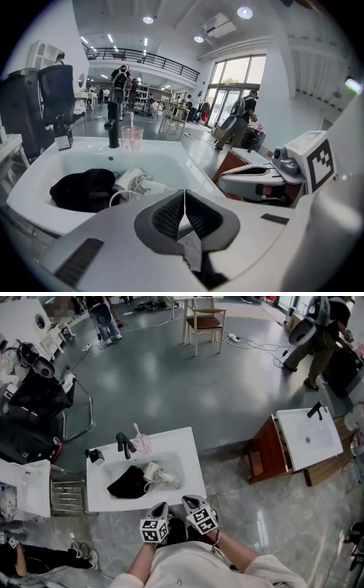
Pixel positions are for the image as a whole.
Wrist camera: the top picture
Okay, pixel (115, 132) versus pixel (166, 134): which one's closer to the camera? pixel (115, 132)
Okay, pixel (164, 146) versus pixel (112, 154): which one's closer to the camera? pixel (112, 154)
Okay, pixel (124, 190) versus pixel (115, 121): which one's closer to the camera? pixel (124, 190)
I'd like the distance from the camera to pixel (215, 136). 338.7 cm
